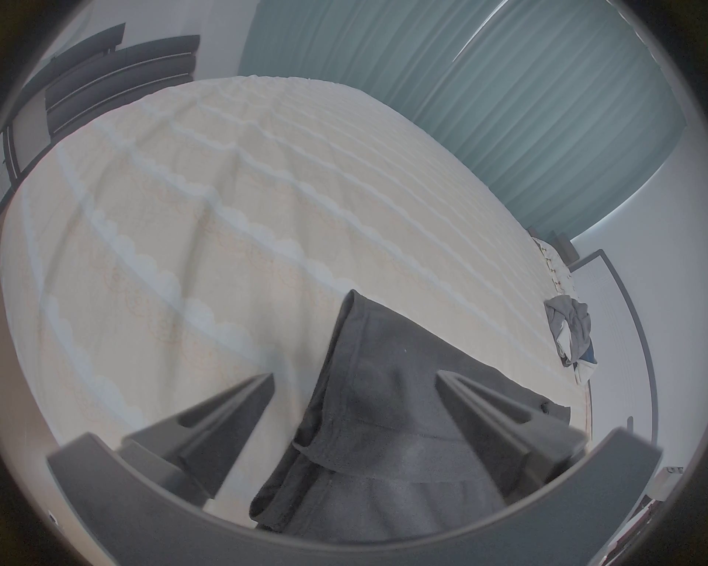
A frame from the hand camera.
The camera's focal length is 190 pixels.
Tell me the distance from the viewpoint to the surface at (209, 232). About 12.0 centimeters
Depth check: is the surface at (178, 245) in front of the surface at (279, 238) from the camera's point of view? Yes
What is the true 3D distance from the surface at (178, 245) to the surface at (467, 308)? About 30.2 centimeters
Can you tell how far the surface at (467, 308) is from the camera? About 22.5 centimeters
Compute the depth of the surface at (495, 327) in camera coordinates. About 24.2 centimeters
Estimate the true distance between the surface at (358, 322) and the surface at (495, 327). About 23.4 centimeters
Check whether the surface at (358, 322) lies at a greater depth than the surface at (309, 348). Yes
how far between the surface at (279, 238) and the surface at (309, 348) About 8.9 centimeters
